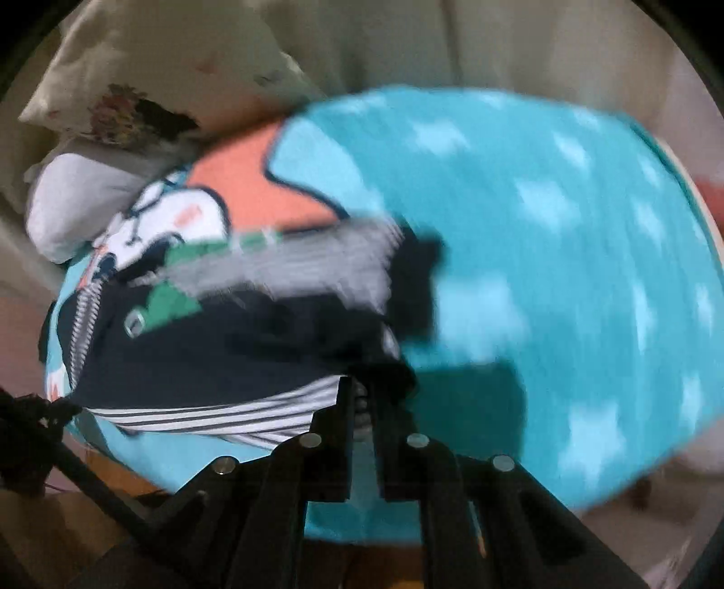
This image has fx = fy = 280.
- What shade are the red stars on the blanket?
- The stars aren't red; they are pale blue.
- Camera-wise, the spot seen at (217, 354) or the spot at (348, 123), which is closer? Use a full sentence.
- Between the spot seen at (217, 354) and the spot at (348, 123), the one that comes first in depth is the spot seen at (217, 354).
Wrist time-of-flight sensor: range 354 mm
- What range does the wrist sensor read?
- The wrist time-of-flight sensor reads 354 mm.
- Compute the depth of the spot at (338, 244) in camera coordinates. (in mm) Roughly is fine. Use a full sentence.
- The distance from the camera to the spot at (338, 244) comes out to 164 mm.
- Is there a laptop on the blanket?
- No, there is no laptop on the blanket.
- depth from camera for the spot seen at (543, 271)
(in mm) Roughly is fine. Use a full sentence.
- From the viewpoint of this photo, the spot seen at (543, 271) is 137 mm away.
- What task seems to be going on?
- Folding or picking up clothing
